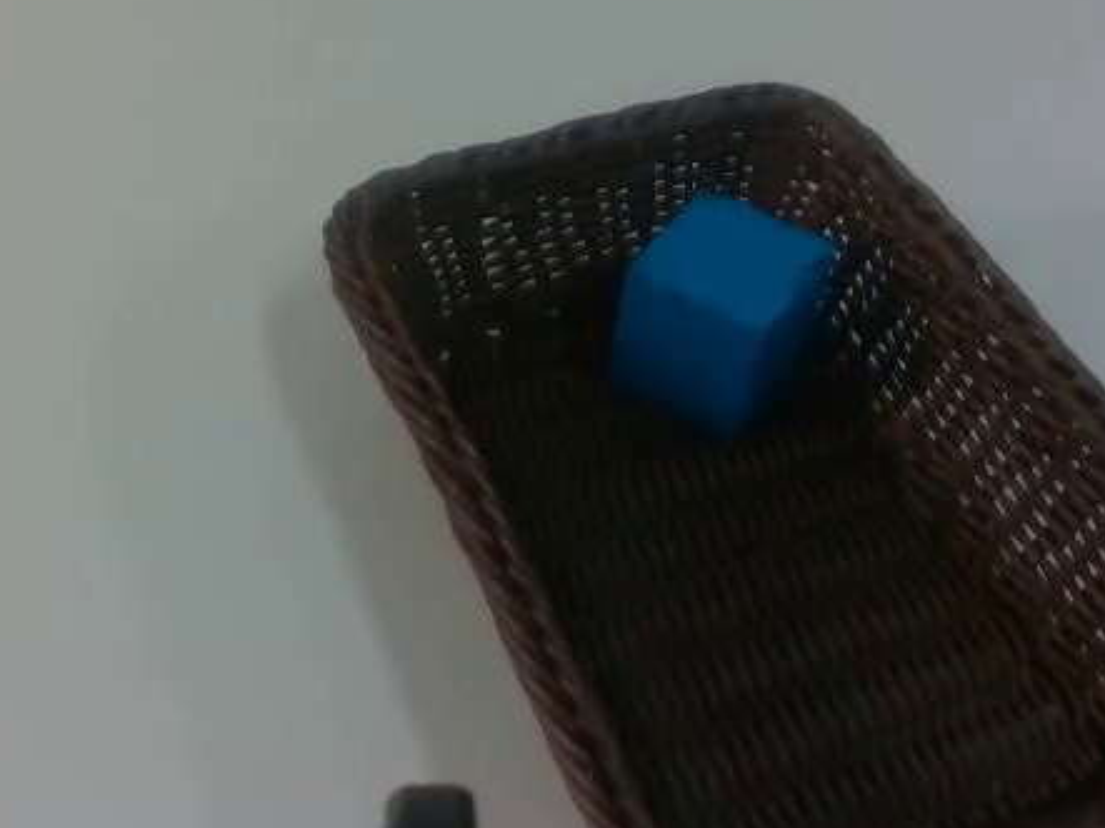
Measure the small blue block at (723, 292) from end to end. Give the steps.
Actual size ≈ 6.9 cm
Endpoints: (669, 406), (763, 212)
Size in pixels = √((763 - 669)² + (406 - 212)²) = 216 px
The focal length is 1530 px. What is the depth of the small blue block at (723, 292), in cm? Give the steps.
Distance = focal length · actual size / size in pixels = 1530 · 6.9 / 216 = 48.9 cm
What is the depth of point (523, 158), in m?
0.524
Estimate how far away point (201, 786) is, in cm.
44.0
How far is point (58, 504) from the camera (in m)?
0.507
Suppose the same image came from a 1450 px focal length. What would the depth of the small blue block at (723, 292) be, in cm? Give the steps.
Distance = focal length · actual size / size in pixels = 1450 · 6.9 / 216 = 46.3 cm
